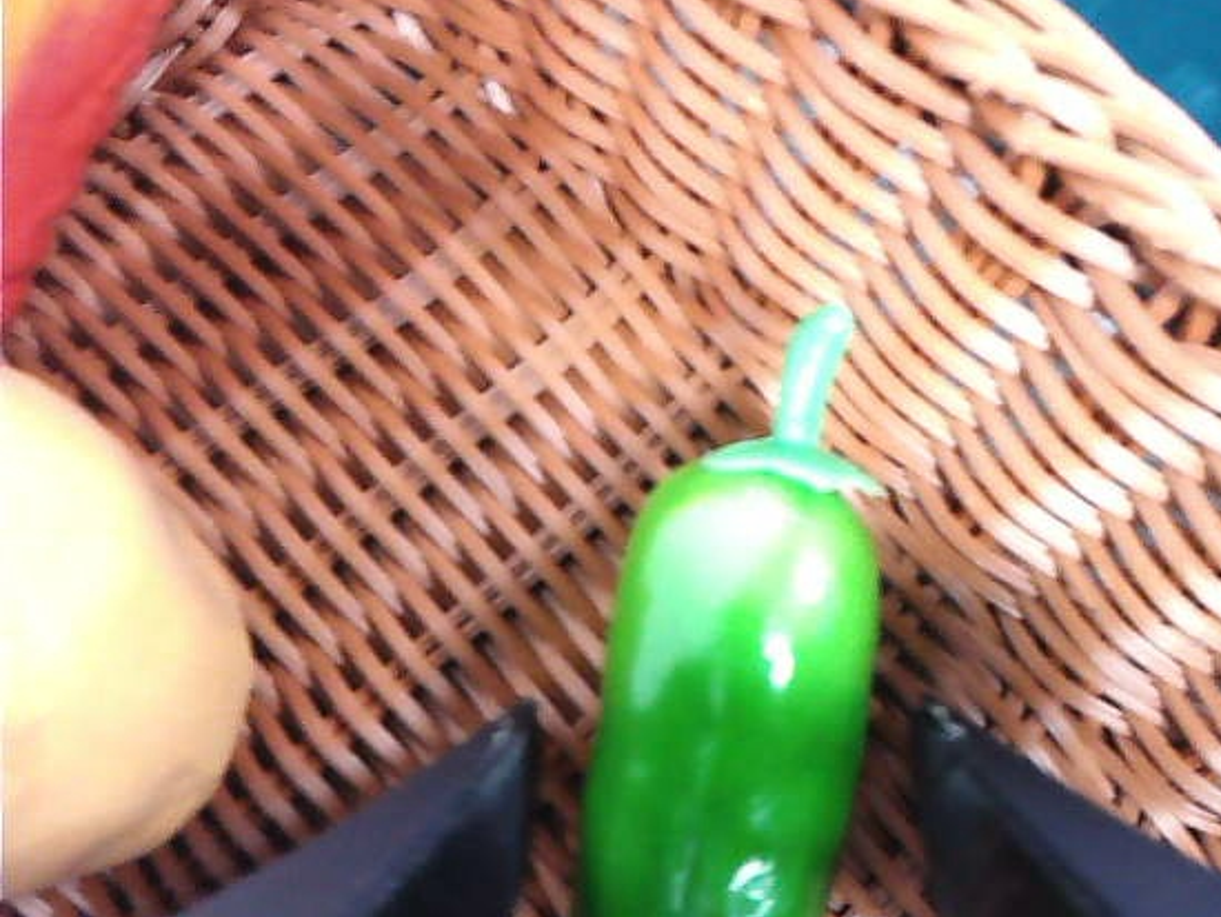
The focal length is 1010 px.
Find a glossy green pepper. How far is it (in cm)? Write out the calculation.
Position in the image: (733, 731)
Edge pixels: (605, 669), (866, 709)
Apparent size = √((866 − 605)² + (709 − 669)²) = 264 px
Actual size ≈ 3.1 cm
Distance = focal length × actual size ÷ apparent size = 1010 × 3.1 ÷ 264 = 11.9 cm
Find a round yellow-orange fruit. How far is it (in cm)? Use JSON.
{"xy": [89, 640], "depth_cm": 10.7}
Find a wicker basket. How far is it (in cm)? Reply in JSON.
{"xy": [1066, 440], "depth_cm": 12.3}
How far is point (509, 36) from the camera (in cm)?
14.9
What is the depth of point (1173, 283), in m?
0.102
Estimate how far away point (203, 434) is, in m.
0.149
